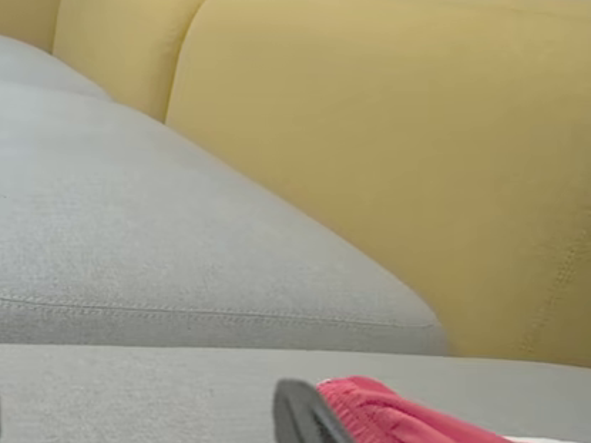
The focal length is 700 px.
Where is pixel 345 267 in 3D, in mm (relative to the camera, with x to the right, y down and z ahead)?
(53, 51, 800)

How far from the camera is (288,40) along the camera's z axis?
1.26 meters

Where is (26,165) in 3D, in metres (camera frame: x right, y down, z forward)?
(-0.305, -0.068, 0.780)

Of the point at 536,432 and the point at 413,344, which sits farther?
the point at 413,344

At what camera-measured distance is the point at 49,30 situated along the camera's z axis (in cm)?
257.4

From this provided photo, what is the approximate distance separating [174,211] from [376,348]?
0.25m

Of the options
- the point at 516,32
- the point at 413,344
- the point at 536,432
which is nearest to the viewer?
the point at 536,432

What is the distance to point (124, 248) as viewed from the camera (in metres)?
0.63

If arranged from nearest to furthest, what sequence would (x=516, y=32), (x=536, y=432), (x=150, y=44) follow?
(x=536, y=432), (x=516, y=32), (x=150, y=44)

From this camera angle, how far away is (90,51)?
2.15 metres

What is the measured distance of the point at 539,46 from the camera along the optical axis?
0.85 m

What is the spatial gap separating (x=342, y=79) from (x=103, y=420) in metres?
0.86

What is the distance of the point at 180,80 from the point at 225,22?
0.19m

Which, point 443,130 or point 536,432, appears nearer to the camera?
point 536,432

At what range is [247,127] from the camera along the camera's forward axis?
4.327ft

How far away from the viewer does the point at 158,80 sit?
1.69 m

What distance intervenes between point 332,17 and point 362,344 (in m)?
0.64

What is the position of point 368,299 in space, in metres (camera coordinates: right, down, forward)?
(0.072, 0.081, 0.737)

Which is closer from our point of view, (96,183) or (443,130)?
(96,183)

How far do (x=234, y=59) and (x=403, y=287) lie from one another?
28.67 inches

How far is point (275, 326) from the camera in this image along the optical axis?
0.65 meters

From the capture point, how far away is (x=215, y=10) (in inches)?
60.36

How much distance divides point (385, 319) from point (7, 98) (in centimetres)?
77.1
